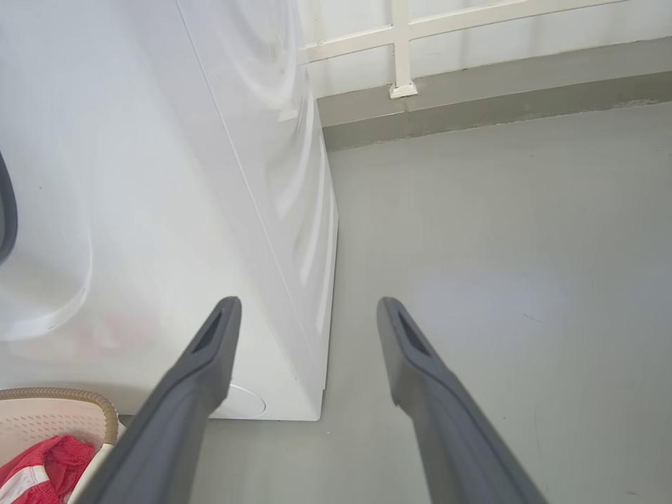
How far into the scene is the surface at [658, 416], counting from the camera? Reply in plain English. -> The camera depth at the surface at [658, 416] is 0.371 metres.
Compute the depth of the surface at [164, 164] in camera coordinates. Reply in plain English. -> In camera coordinates, the surface at [164, 164] has a depth of 0.172 metres.
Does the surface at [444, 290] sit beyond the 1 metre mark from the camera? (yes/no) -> no
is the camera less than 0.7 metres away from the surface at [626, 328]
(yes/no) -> yes
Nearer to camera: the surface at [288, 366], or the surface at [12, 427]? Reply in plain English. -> In the depth comparison of the surface at [288, 366] and the surface at [12, 427], the closer one is the surface at [288, 366].
